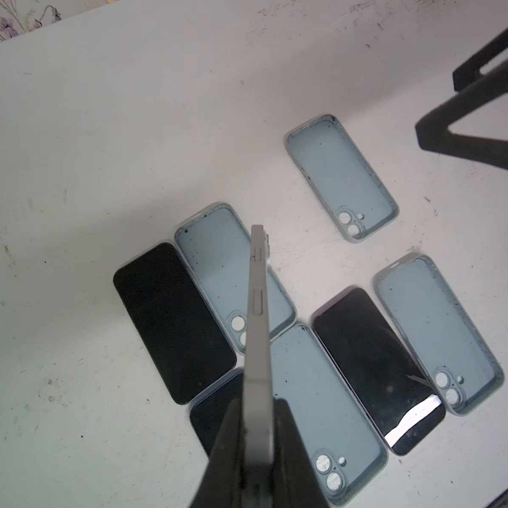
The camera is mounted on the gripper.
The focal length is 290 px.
With the black phone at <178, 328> as the reference, is the phone case at <357, 201> down or up on screen?
a: down b: up
b
Along the horizontal axis of the image, is the phone case at <357, 201> left or right of the black phone?
a: left b: right
b
With fingers that open to 5 cm, is the phone case at <357, 201> too wide for the gripper to close around it?
a: Yes b: No
a
